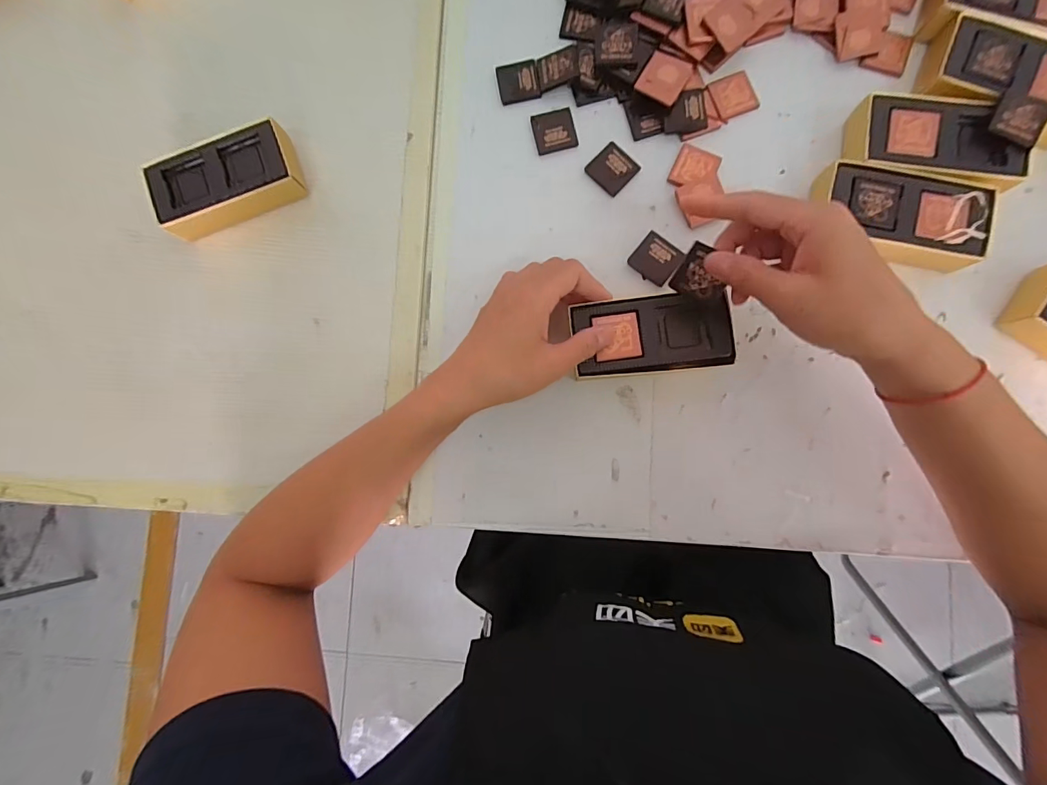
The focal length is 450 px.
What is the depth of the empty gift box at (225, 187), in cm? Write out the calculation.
Opposite edges: (153, 209), (297, 153)
Real size ~ 12.7 cm
Size in the image = sqrt((297 - 153)**2 + (209 - 153)**2) = 155 px
Depth = focal length * real size / size in the image = 450 * 12.7 / 155 = 36.9 cm
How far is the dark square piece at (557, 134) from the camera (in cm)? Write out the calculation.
Opposite edges: (533, 137), (574, 126)
Real size ~ 3.5 cm
Size in the image = sqrt((574 - 533)**2 + (137 - 126)**2) = 42 px
Depth = focal length * real size / size in the image = 450 * 3.5 / 42 = 37.5 cm
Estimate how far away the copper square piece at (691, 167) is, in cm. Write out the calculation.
Opposite edges: (675, 158), (717, 175)
Real size ~ 3.6 cm
Size in the image = sqrt((717 - 675)**2 + (175 - 158)**2) = 45 px
Depth = focal length * real size / size in the image = 450 * 3.6 / 45 = 36.0 cm
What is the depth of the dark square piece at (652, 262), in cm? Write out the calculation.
Opposite edges: (636, 247), (673, 274)
Real size ~ 3.7 cm
Size in the image = sqrt((673 - 636)**2 + (274 - 247)**2) = 46 px
Depth = focal length * real size / size in the image = 450 * 3.7 / 46 = 36.2 cm
